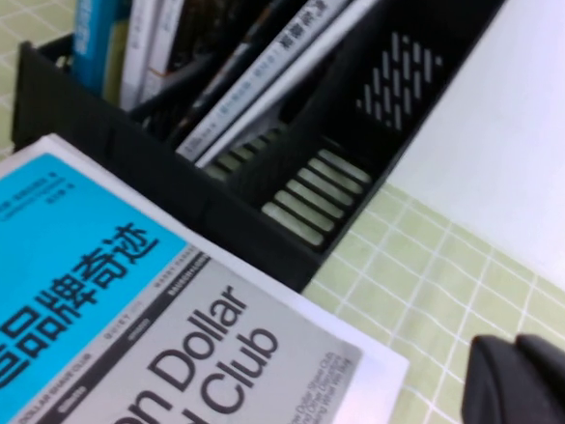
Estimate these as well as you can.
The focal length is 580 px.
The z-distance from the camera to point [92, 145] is 0.415 m.
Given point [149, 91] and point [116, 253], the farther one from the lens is point [149, 91].
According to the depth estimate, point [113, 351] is 0.308 m from the camera.
